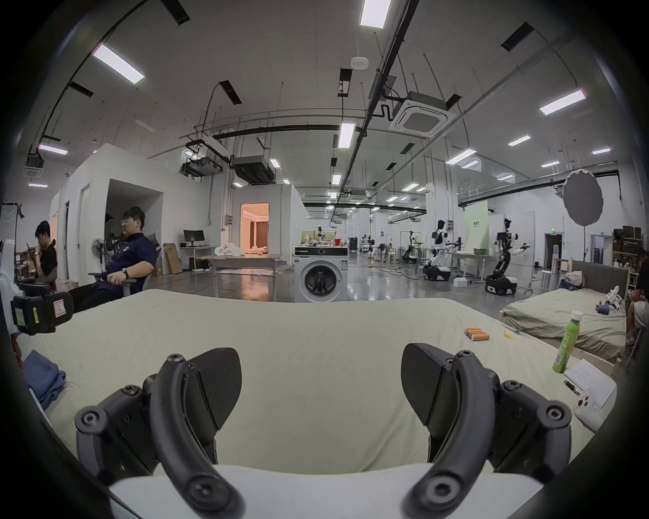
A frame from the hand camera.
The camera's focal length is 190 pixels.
Is point (250, 153) nearer than 5 m to the camera or not?
no
Which is nearer in depth, point (238, 119) or point (333, 305)?
The closer one is point (333, 305).
Between point (326, 185) and point (313, 154), which is further from where the shot was taken?
Point (326, 185) is further.
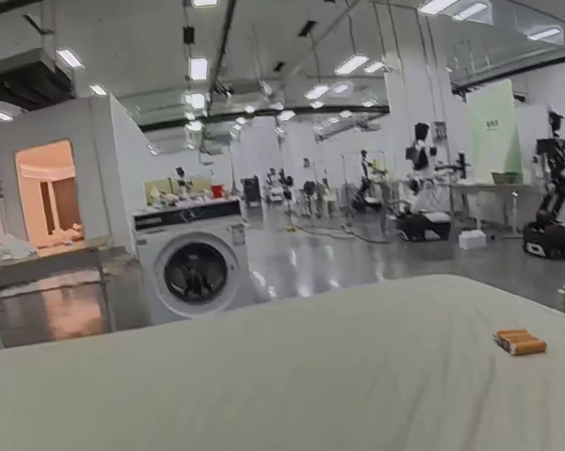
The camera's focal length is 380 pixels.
Is point (114, 307) nearer than 1 m to the camera or not?
no
Which is nearer in depth, point (72, 111) or point (522, 31)?
The closer one is point (72, 111).
Between point (537, 129) and point (171, 280), which is further from where the shot was taken?
Point (537, 129) is further.
